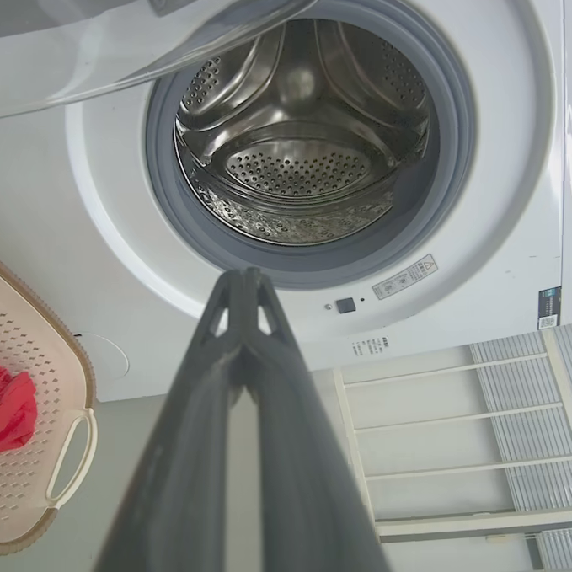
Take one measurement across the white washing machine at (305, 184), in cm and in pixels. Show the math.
Real span ≈ 40.6 cm
Endpoints: (279, 40), (339, 364)
Span in the image = sqrt((339 - 279)^2 + (364 - 40)^2) = 330 px
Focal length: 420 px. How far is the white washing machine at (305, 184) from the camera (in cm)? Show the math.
Distance from the camera = focal length * real span / span in the image = 420 * 40.6 / 330 = 51.7 cm
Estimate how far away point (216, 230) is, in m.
0.54
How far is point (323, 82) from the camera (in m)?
0.43
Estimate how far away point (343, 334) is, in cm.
55.6
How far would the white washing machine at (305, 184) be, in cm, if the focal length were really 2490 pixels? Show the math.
Distance from the camera = focal length * real span / span in the image = 2490 * 40.6 / 330 = 306.3 cm
